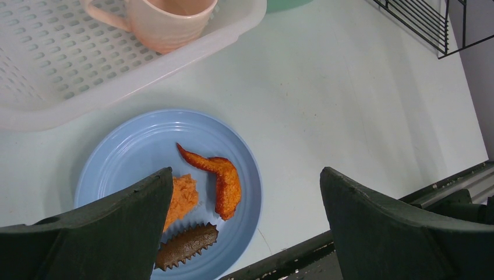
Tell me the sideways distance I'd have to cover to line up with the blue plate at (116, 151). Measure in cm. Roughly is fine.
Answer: Looks like 14 cm left.
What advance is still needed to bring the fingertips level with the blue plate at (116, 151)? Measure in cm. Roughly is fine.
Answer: Looks like 8 cm.
